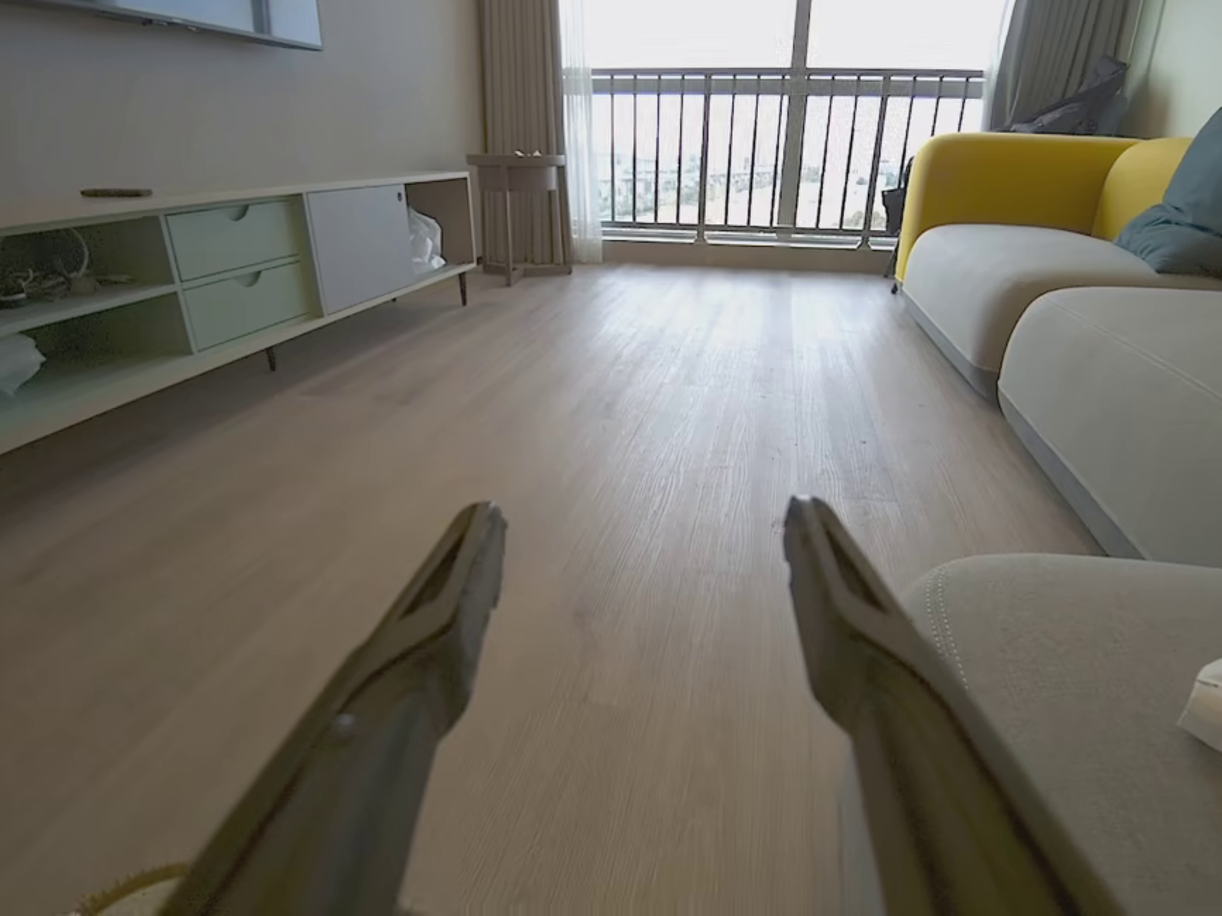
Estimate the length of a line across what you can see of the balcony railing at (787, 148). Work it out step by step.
Real size ≈ 83.1 cm
Endpoints: (786, 240), (788, 69)
Apparent size = √((788 − 786)² + (240 − 69)²) = 171 px
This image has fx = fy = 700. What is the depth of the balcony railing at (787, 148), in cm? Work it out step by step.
Distance = focal length × real size / apparent size = 700 × 83.1 / 171 = 340.2 cm
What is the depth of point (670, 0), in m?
3.428
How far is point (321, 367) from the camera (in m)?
2.040
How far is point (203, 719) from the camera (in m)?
0.800
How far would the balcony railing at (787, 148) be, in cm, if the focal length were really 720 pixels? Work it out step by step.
Distance = focal length × real size / apparent size = 720 × 83.1 / 171 = 349.9 cm
